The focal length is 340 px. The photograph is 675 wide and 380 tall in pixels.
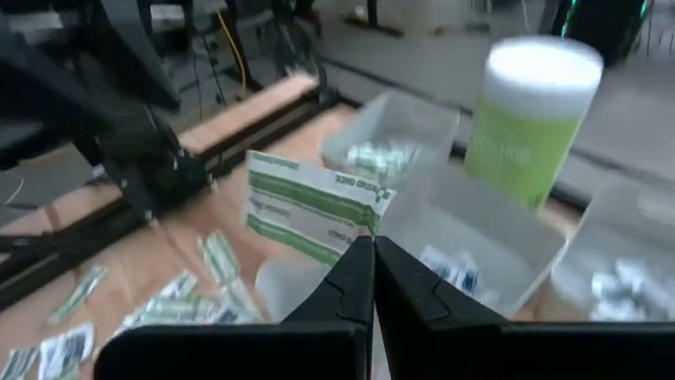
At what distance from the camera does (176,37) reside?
235 mm

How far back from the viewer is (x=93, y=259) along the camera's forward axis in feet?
1.604

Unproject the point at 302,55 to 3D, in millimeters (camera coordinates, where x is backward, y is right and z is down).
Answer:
(-2056, -252, -810)

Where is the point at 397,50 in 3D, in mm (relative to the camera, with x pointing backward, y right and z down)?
(-2811, 439, -1152)

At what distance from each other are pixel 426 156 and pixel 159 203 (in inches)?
17.14

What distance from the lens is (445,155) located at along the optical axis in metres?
0.532

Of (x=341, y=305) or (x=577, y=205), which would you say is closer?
(x=341, y=305)

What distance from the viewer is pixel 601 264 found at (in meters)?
0.401

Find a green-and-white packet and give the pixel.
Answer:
(311, 206)

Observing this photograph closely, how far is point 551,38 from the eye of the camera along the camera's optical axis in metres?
2.513

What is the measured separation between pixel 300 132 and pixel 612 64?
2.591 meters

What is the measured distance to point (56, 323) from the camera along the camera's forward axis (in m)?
0.420

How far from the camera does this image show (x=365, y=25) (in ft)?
10.647

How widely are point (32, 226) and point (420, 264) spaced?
0.702m

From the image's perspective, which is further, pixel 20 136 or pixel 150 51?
pixel 20 136

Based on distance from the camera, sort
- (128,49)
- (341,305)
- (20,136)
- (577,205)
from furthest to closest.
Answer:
(20,136), (577,205), (128,49), (341,305)

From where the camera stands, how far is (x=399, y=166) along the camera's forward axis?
20.53 inches

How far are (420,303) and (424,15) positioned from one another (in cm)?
370.2
